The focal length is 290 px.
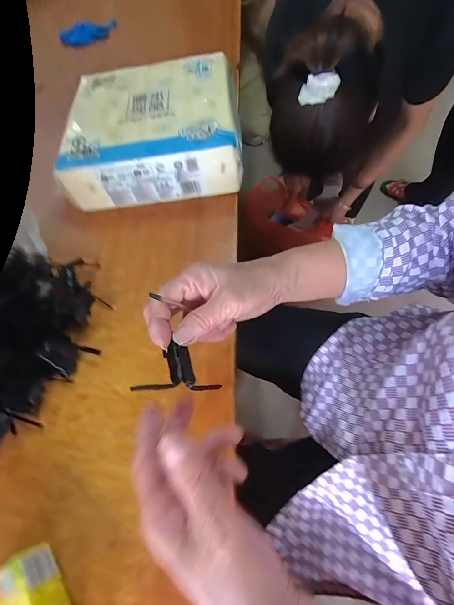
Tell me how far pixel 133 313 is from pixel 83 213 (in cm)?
22.6

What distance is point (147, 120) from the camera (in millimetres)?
474

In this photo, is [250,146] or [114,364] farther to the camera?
[250,146]

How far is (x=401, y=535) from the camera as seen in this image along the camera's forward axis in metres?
0.248

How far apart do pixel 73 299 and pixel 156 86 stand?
1.351 feet

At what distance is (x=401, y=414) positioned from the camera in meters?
0.276

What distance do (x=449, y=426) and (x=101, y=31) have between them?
44.99 inches

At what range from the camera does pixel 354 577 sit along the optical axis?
318 millimetres

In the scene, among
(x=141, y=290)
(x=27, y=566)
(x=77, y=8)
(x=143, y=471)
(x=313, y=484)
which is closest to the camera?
(x=143, y=471)

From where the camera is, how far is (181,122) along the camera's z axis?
45.9cm

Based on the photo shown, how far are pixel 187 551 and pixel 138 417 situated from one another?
7.83 inches

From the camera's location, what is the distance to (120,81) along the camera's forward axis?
0.533 m

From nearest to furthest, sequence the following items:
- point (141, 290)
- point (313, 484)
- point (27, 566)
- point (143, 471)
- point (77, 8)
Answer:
point (143, 471), point (27, 566), point (313, 484), point (141, 290), point (77, 8)

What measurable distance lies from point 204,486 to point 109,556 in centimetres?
21.0

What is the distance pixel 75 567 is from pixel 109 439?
0.116m

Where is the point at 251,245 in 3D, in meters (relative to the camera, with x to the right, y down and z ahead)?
(0.069, -0.162, 0.823)

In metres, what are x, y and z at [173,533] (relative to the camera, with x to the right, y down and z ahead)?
(-0.032, 0.137, 0.171)

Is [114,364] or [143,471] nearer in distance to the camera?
[143,471]

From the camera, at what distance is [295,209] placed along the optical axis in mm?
984

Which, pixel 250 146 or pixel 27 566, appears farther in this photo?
pixel 250 146

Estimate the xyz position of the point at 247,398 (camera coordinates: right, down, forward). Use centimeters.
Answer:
(6.6, 30.5, 91.4)

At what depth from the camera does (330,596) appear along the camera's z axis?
1.024 feet

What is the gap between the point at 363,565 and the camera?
0.322m
